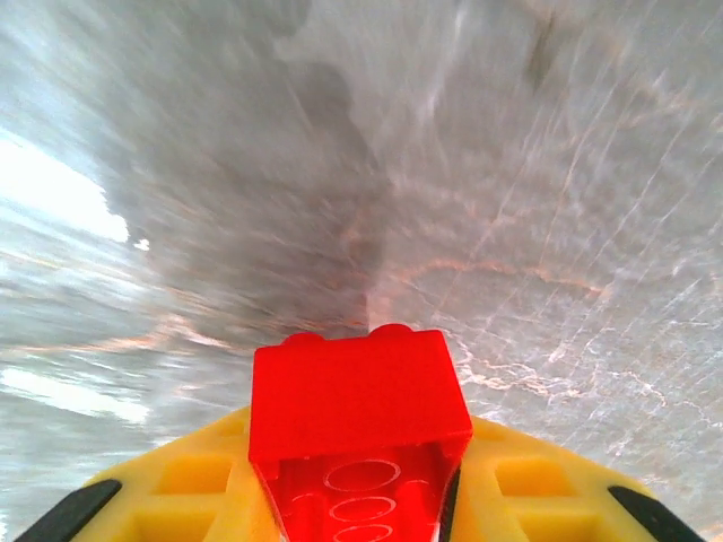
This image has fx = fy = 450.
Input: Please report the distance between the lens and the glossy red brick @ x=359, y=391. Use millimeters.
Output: 68 mm
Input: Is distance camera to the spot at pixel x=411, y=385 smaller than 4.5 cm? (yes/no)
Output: no
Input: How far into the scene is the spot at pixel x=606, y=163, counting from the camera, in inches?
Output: 4 in
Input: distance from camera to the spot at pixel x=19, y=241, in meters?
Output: 0.08 m
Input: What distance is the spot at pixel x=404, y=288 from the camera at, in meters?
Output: 0.11 m
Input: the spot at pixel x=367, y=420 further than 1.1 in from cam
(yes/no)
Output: yes
